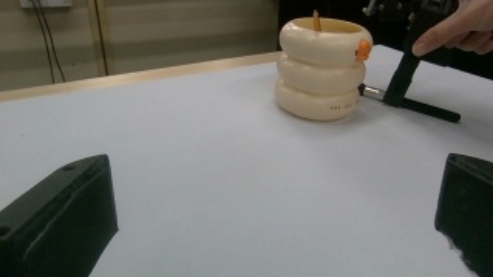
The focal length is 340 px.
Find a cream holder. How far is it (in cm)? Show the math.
Position in the image: (322, 70)
Edges: (277, 64), (363, 73)
Size in pixels = sqrt((363 - 277)^2 + (73 - 64)^2) = 86 px
Real size ≈ 9.5 cm
Depth = focal length * real size / size in pixels = 340 * 9.5 / 86 = 37.6 cm
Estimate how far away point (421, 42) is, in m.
0.364
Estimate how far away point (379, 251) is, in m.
0.228
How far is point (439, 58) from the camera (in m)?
0.388
